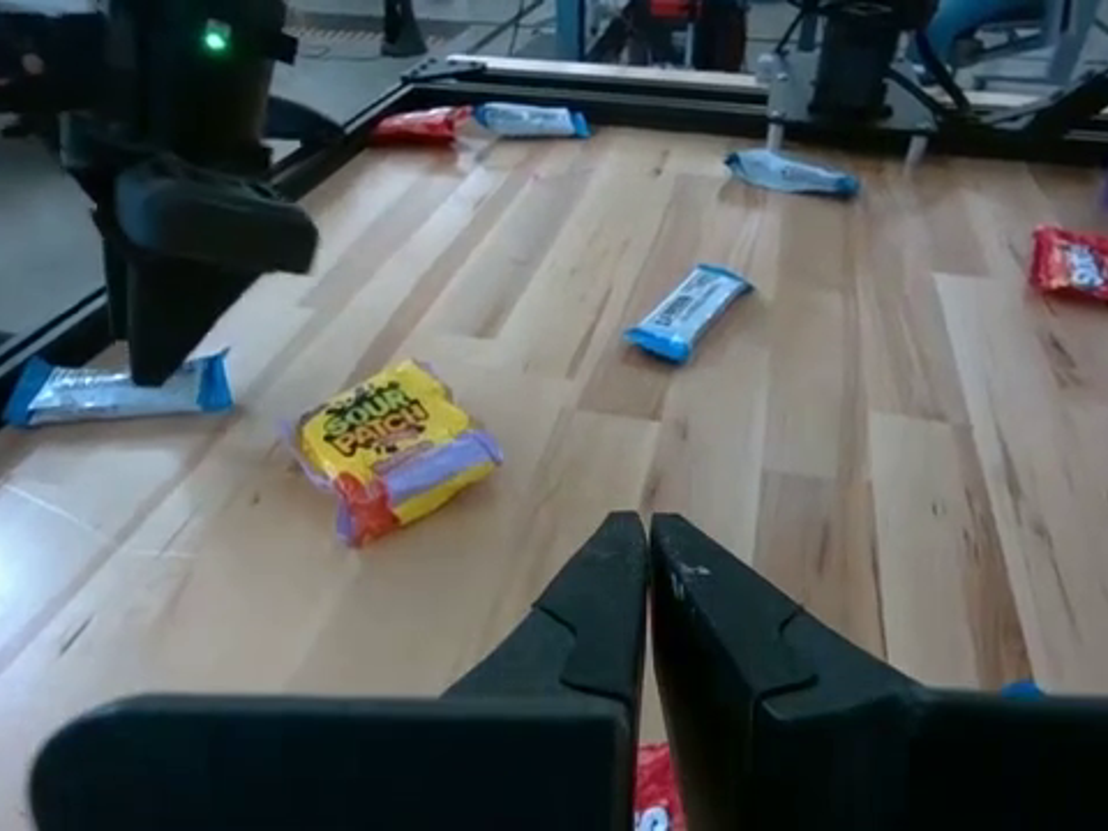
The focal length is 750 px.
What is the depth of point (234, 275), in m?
0.29
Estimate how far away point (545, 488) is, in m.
0.29
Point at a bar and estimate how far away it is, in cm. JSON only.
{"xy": [118, 393], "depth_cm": 32.2}
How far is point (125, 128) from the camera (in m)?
0.26
